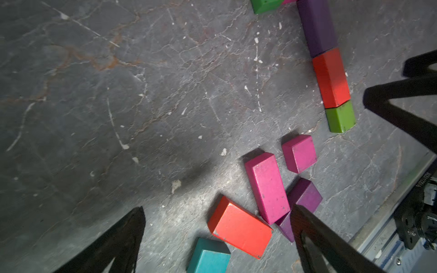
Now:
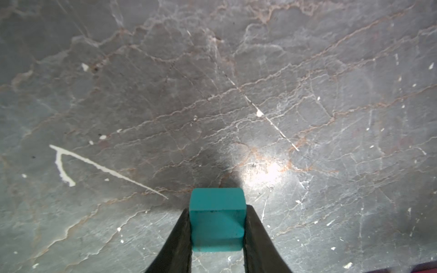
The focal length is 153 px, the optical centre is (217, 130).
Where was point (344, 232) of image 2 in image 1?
[202, 118]
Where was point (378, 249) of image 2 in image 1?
[241, 129]
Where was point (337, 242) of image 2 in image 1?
[201, 130]
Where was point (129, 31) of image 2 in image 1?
out of view
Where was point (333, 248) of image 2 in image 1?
[200, 137]
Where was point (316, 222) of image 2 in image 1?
[170, 112]
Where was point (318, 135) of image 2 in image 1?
[131, 31]
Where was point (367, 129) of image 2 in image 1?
[173, 23]
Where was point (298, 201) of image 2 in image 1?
[141, 95]
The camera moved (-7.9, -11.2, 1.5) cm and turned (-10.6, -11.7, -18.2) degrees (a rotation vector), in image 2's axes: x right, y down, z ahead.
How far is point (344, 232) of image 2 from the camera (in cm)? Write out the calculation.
Same point in image 1: (202, 118)
Lens distortion: small, but non-square pixels can throw off triangulation
Depth by eye ≈ 12.2 cm
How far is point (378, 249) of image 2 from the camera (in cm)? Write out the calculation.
Same point in image 1: (241, 129)
Lens distortion: small, but non-square pixels can throw off triangulation
Depth by eye ≈ 13.1 cm
